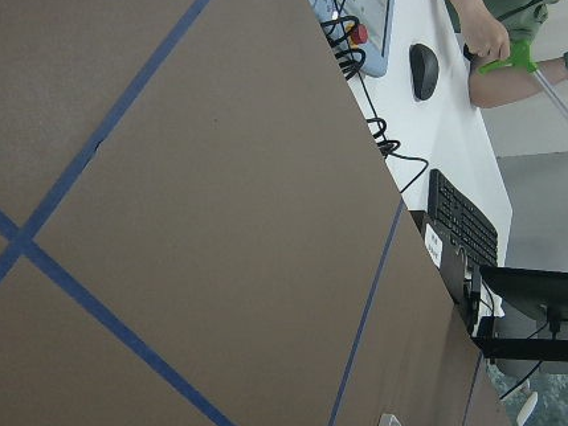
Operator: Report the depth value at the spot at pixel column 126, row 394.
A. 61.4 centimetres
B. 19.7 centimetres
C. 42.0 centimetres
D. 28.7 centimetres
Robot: C
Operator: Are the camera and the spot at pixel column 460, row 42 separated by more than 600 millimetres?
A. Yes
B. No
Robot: A
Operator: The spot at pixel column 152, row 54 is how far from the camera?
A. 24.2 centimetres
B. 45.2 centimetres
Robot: B
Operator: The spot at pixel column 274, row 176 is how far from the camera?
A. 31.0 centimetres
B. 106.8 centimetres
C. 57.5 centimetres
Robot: C
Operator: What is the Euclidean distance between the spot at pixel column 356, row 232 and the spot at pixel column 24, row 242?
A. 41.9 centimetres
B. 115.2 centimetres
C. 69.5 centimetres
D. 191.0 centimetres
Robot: A
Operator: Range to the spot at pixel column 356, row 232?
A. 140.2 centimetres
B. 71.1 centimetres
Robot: B
